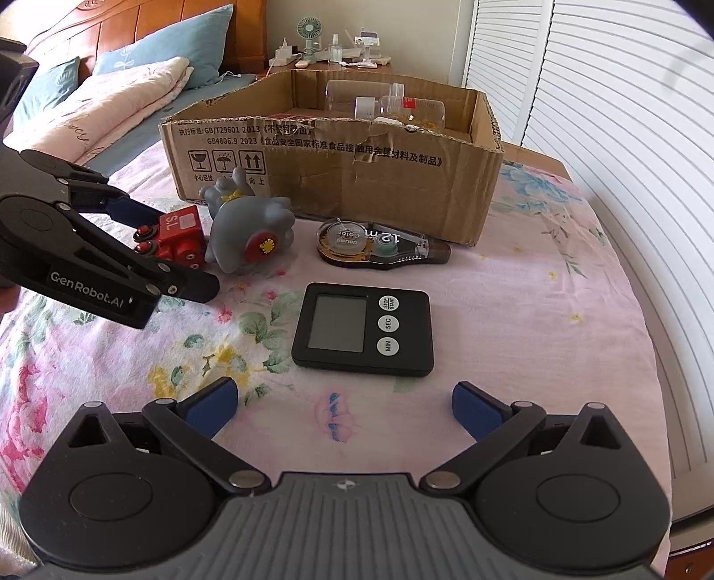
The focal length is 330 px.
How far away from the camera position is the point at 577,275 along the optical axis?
0.671 feet

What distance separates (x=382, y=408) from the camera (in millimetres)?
147

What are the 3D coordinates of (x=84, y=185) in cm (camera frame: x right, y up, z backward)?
(-15.5, 7.2, -14.3)

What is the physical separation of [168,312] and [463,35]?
153.8 centimetres

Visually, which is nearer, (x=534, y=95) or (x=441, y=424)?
(x=441, y=424)

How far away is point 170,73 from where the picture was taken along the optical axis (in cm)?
77.0

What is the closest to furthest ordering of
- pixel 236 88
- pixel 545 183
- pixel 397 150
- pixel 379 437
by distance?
pixel 379 437, pixel 397 150, pixel 545 183, pixel 236 88

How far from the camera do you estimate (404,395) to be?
0.497 feet

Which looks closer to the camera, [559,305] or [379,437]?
[379,437]

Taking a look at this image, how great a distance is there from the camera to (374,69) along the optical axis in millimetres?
969

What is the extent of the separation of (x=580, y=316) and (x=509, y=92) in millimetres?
872

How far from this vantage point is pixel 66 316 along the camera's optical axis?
17.7 cm

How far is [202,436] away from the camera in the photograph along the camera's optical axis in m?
0.068

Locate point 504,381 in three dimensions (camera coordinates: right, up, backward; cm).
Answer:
(8.3, -3.9, -15.5)

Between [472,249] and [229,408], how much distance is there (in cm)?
18.7

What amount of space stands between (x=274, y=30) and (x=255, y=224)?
55.59 inches

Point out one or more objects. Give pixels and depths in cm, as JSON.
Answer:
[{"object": "red toy train", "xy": [179, 234], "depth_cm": 18.7}, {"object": "black digital timer", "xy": [361, 329], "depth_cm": 16.7}, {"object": "correction tape dispenser", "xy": [379, 245], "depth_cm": 20.8}, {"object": "open cardboard box", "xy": [339, 178], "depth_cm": 20.5}]

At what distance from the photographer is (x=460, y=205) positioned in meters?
0.193
